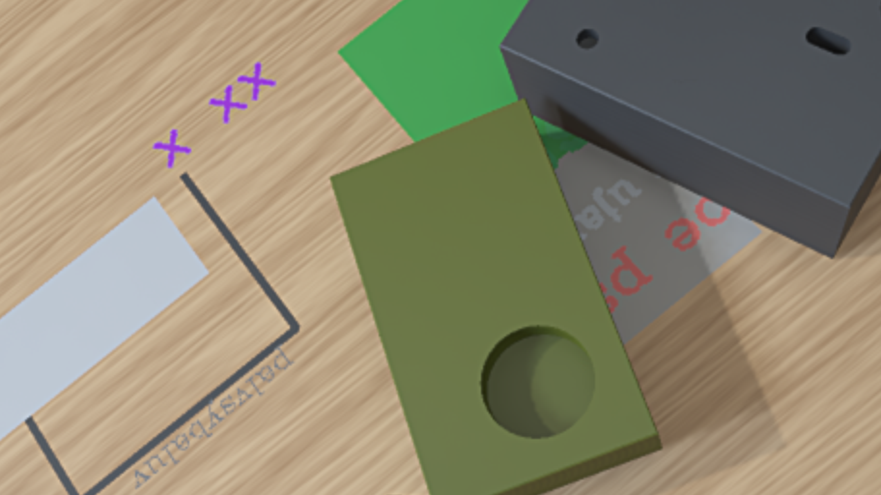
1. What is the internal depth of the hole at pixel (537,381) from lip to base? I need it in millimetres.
About 11mm
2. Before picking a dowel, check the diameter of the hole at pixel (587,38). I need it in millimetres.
About 7mm
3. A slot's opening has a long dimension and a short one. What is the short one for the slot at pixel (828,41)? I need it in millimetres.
About 6mm
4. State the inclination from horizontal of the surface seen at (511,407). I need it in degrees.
About 0°
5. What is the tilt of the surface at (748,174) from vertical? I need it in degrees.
About 0°
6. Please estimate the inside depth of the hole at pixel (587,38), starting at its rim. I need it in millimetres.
About 5mm
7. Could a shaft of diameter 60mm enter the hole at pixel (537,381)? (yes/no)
No
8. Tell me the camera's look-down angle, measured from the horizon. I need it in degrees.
About 66°
